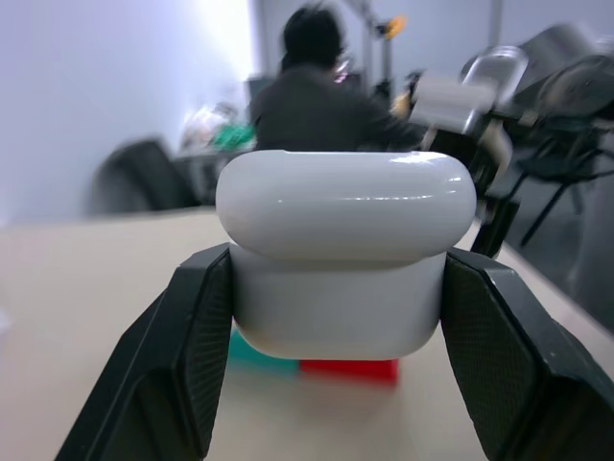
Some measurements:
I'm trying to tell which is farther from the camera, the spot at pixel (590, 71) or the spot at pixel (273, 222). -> The spot at pixel (590, 71)
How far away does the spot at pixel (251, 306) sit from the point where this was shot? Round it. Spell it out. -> Three inches
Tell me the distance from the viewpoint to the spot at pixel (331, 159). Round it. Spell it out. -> Three inches
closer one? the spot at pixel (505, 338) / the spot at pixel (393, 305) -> The spot at pixel (505, 338)
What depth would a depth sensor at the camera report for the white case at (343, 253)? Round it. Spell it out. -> Three inches
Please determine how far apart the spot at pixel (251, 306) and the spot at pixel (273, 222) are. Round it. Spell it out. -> One inch
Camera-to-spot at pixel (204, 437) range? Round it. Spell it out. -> Three inches
